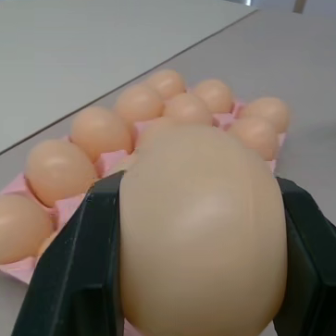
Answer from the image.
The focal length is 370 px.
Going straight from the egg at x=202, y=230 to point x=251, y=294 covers 1.5 centimetres.
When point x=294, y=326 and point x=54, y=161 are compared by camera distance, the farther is point x=54, y=161.
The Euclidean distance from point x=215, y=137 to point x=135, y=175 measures 2.0 centimetres.
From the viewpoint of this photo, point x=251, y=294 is 6.7 centimetres away.
